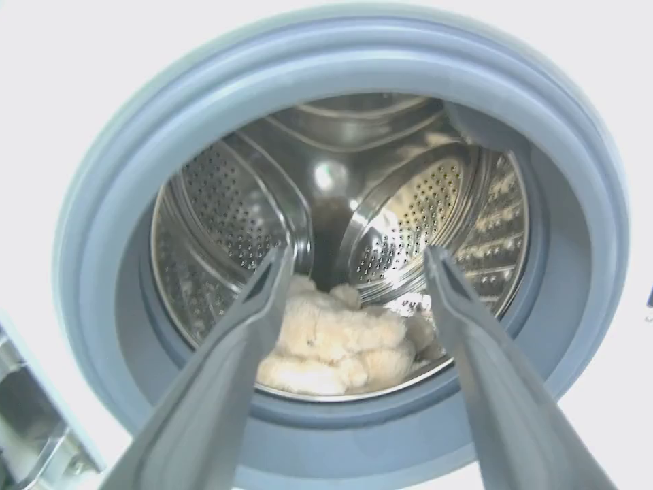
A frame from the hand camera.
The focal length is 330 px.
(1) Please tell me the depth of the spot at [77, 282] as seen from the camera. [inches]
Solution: The spot at [77, 282] sits about 7.2 inches away.
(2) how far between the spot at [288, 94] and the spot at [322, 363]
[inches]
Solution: It's about 11.8 inches.
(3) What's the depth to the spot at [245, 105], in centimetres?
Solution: Looks like 14.6 centimetres.
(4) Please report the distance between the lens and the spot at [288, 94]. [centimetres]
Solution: About 14.4 centimetres.
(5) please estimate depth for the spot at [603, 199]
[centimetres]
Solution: About 16.6 centimetres.
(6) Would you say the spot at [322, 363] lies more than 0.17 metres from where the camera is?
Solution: Yes
